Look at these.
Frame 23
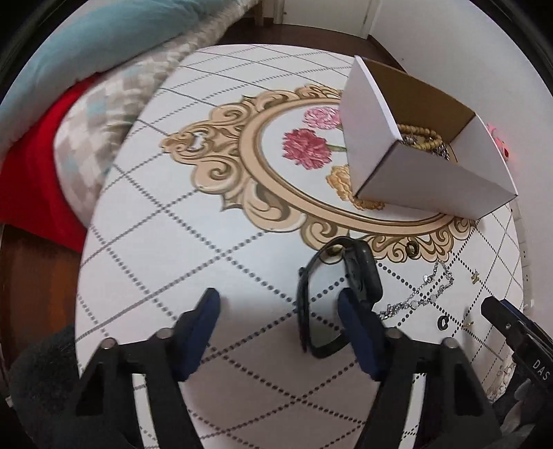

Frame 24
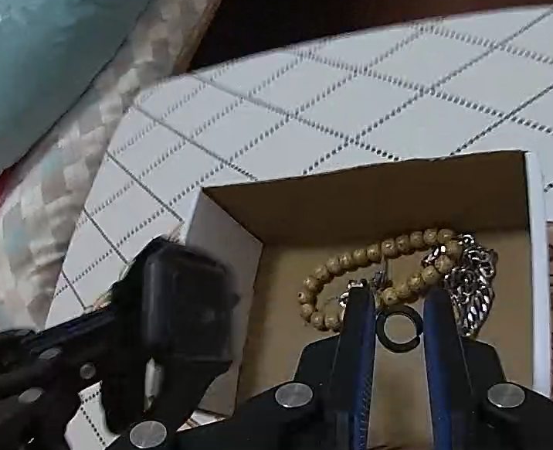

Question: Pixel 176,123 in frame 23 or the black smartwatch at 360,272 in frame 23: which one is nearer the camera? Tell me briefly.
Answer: Looks like the black smartwatch at 360,272 in frame 23.

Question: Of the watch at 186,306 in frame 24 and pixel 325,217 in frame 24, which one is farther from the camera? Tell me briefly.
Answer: Pixel 325,217 in frame 24 is the more distant one.

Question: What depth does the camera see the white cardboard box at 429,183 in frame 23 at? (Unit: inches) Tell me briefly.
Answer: I'd estimate 4.8 in.

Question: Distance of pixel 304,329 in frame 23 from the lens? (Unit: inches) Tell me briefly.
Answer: It's 4.8 in away.

